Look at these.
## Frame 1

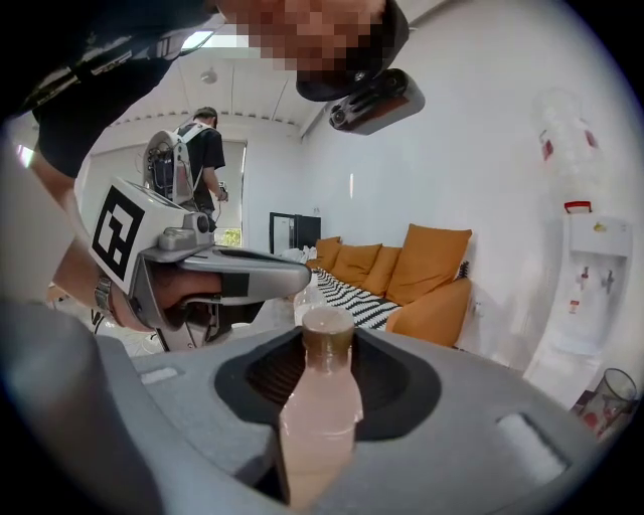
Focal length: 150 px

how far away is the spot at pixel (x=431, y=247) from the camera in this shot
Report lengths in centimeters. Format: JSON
{"result_cm": 79.1}
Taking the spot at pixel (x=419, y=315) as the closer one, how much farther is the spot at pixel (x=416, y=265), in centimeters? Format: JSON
{"result_cm": 44.3}
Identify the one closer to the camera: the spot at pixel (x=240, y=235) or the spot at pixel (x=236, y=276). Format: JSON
{"result": "spot at pixel (x=236, y=276)"}
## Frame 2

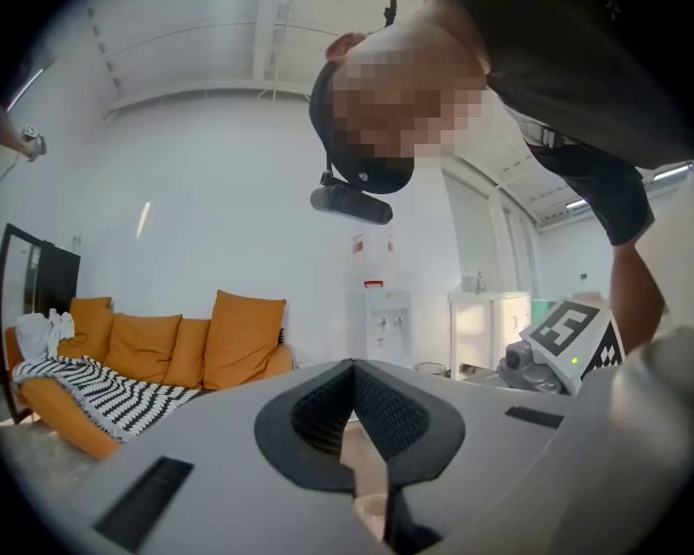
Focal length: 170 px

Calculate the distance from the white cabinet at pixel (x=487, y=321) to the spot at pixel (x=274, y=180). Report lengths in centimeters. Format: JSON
{"result_cm": 212.7}
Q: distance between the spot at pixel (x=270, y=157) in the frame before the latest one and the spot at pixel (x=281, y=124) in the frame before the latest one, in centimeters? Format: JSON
{"result_cm": 75.8}
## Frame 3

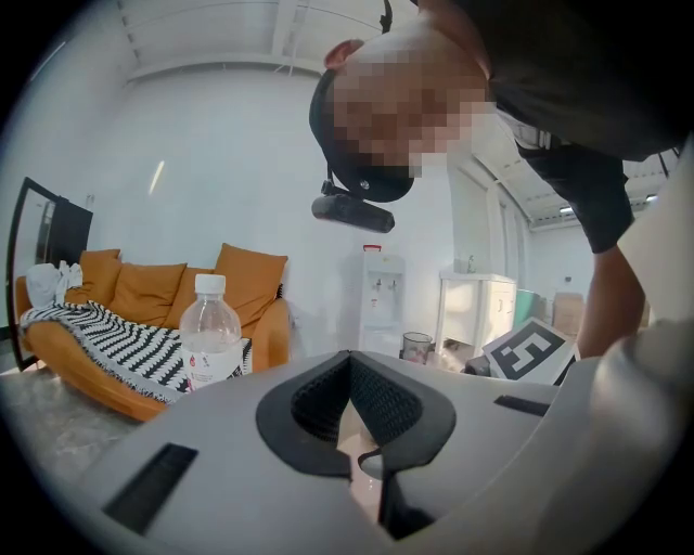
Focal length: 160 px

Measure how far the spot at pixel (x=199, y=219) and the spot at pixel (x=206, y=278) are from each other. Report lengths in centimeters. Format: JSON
{"result_cm": 119.0}
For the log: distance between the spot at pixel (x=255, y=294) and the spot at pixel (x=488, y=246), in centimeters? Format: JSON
{"result_cm": 365.0}
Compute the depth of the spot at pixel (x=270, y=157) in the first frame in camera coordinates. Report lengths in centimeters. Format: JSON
{"result_cm": 251.4}
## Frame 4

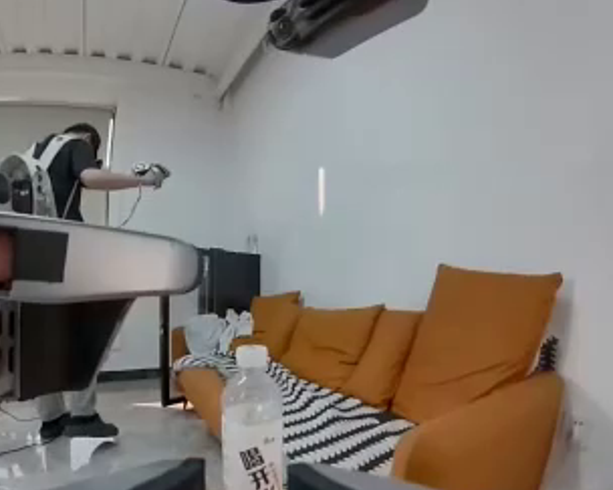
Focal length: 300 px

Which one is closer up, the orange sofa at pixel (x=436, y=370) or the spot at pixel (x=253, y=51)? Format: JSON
{"result": "orange sofa at pixel (x=436, y=370)"}
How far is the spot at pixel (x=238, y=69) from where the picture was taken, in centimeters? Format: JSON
{"result_cm": 276.6}
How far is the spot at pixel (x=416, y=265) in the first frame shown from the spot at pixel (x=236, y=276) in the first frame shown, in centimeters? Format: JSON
{"result_cm": 94.8}
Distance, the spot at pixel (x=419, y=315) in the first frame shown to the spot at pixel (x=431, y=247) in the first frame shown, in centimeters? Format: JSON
{"result_cm": 58.3}
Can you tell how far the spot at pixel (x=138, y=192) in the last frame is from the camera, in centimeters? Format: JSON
{"result_cm": 262.6}
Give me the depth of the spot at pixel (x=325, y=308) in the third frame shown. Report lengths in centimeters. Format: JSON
{"result_cm": 117.6}
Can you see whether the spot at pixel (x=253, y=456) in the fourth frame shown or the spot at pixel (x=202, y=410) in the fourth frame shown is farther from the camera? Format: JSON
{"result": "spot at pixel (x=202, y=410) in the fourth frame shown"}
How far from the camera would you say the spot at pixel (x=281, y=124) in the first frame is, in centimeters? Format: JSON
{"result_cm": 238.6}
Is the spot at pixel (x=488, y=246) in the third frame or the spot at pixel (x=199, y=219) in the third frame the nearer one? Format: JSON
{"result": "spot at pixel (x=199, y=219) in the third frame"}
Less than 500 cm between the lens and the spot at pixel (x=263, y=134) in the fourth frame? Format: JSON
{"result": true}
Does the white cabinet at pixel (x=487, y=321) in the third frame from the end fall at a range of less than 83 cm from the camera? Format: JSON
{"result": false}
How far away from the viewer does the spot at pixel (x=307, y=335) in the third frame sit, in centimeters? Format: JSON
{"result_cm": 111.9}
